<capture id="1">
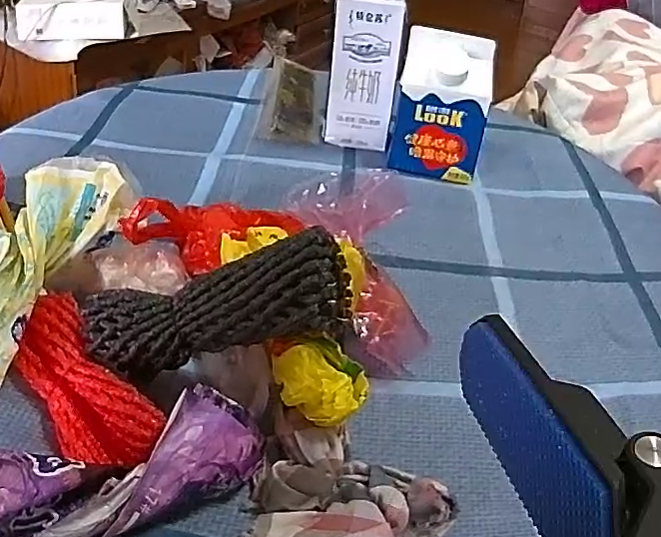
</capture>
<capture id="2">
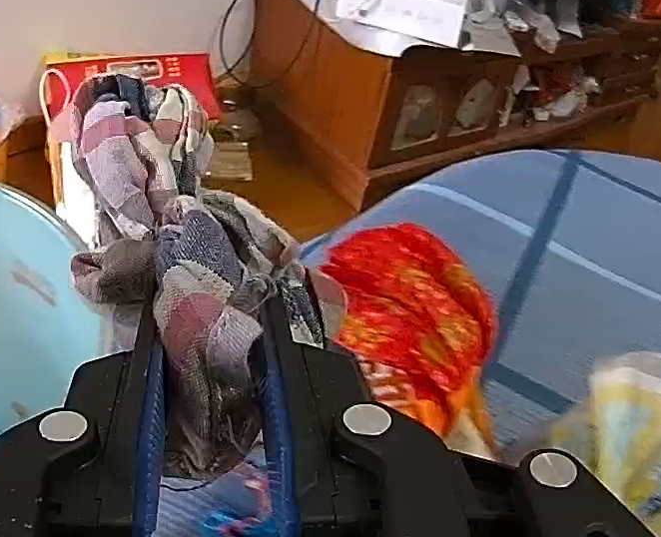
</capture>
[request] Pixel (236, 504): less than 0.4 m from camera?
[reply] Yes
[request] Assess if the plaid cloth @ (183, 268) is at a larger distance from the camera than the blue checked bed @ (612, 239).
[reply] No
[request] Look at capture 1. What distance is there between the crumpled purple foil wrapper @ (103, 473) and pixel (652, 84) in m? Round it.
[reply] Measured point to point, the crumpled purple foil wrapper @ (103, 473) and pixel (652, 84) are 0.92 m apart.
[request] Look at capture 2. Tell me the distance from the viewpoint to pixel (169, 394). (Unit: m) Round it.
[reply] Pixel (169, 394) is at a depth of 0.10 m.
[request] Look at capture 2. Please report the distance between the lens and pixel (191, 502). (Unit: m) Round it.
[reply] The camera is separated from pixel (191, 502) by 0.19 m.
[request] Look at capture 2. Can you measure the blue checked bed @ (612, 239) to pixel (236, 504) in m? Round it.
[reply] Measured point to point, the blue checked bed @ (612, 239) and pixel (236, 504) are 0.27 m apart.
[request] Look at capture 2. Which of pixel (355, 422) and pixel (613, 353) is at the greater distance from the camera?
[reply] For pixel (355, 422) versus pixel (613, 353), the deeper object is pixel (613, 353).
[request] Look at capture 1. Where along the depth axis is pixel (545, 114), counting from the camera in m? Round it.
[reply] From where the picture was taken, pixel (545, 114) is about 0.82 m away.
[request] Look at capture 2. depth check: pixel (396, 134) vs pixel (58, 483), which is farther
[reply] In terms of distance to the camera, between pixel (396, 134) and pixel (58, 483) the larger belongs to pixel (396, 134).
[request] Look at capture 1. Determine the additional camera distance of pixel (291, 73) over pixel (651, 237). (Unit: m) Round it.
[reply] Pixel (291, 73) is farther from the camera than pixel (651, 237) by 0.13 m.
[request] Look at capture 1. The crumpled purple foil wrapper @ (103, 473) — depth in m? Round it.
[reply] Looking through the camera, the crumpled purple foil wrapper @ (103, 473) is about 0.22 m away.
